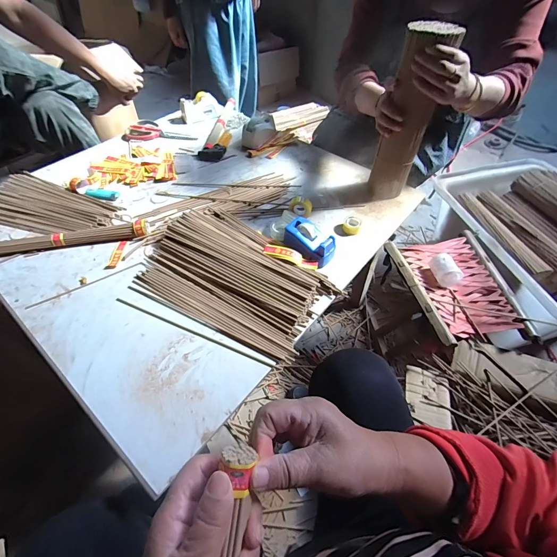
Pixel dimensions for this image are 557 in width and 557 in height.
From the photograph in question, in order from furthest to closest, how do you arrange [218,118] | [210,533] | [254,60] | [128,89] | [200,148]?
[254,60]
[128,89]
[218,118]
[200,148]
[210,533]

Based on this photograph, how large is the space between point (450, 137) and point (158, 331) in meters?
0.956

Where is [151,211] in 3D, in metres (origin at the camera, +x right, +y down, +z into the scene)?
(-0.286, -0.151, 0.690)

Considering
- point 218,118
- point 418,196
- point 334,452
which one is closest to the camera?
point 334,452

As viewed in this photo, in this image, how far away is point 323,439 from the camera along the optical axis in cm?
22.6

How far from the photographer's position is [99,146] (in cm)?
85.2

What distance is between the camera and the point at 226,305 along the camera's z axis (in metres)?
0.532

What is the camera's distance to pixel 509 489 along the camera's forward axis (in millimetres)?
250

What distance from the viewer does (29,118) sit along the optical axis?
90.7 cm

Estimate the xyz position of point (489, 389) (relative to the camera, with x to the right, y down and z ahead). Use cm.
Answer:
(44.6, 23.5, 64.9)

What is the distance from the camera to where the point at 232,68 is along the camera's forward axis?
118.8cm

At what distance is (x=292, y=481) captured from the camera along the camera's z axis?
0.212 meters

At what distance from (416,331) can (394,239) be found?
44.8cm

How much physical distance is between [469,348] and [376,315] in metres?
0.346

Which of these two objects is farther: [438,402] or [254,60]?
[254,60]

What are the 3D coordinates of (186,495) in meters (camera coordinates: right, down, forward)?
(-0.062, 0.146, 0.207)

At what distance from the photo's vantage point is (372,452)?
0.765 feet

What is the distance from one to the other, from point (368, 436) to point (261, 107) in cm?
215.8

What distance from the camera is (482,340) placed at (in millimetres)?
675

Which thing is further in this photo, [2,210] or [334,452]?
[2,210]

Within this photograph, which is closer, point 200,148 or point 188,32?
point 200,148

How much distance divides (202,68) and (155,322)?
3.572ft

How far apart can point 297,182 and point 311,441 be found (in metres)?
0.637
